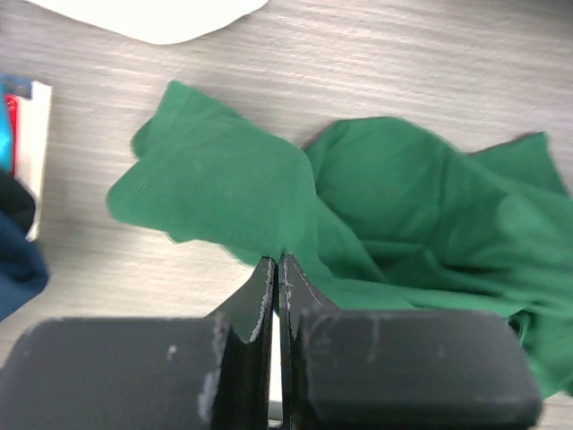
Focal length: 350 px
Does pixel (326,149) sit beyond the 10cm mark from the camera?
yes
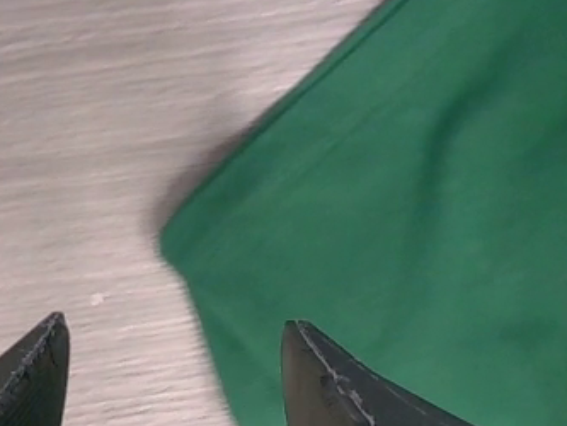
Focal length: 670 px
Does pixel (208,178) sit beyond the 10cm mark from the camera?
yes
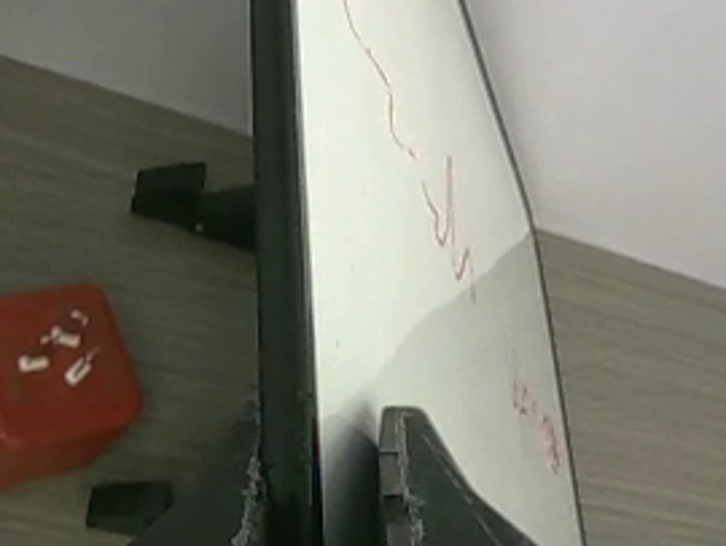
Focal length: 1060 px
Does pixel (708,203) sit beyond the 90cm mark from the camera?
no
